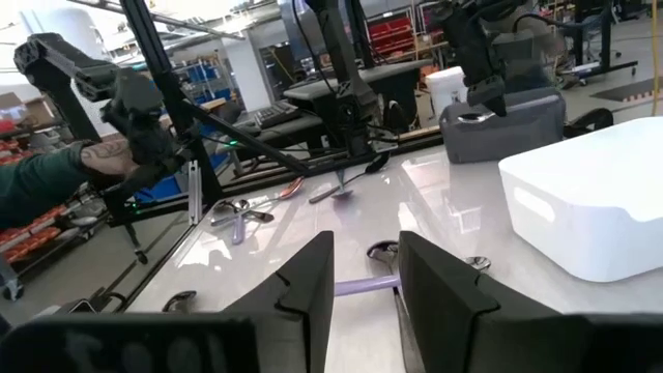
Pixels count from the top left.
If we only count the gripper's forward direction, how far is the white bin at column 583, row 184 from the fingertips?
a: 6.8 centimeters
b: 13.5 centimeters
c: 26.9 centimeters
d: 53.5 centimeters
c

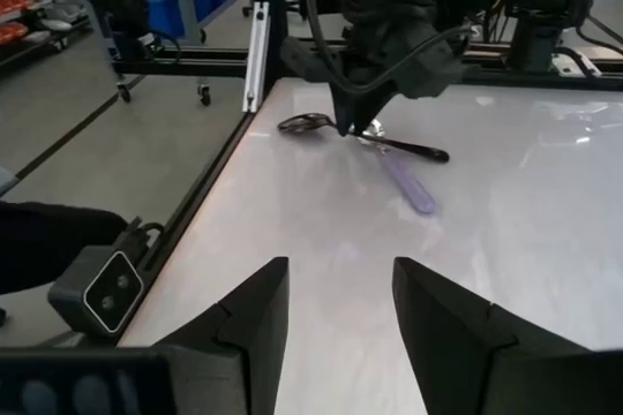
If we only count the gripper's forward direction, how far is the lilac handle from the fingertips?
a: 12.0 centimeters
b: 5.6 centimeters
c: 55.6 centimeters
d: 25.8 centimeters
d

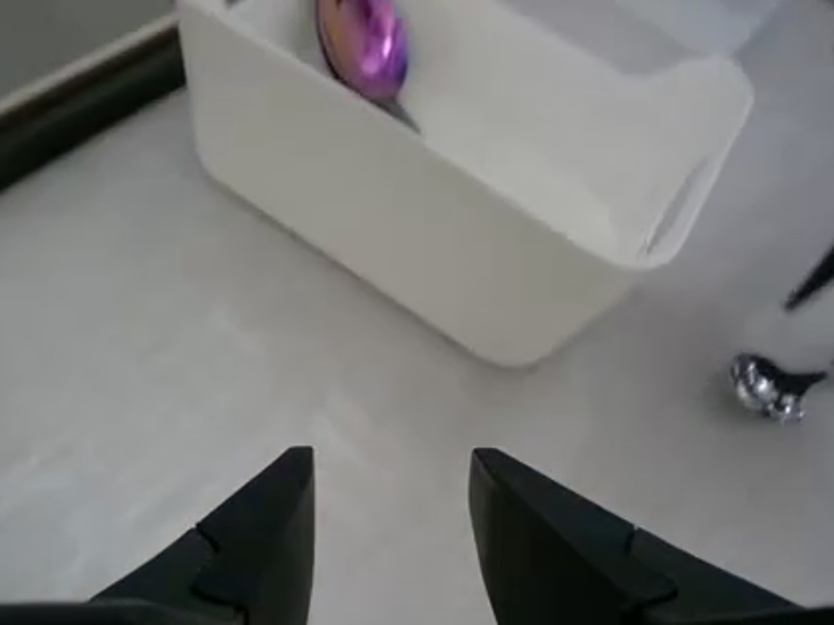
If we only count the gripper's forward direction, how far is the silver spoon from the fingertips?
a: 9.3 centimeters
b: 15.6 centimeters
b

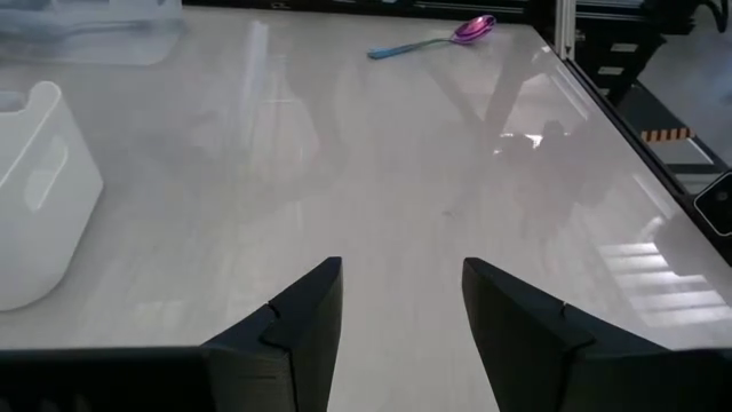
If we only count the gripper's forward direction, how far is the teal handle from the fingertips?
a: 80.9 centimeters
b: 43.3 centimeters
b

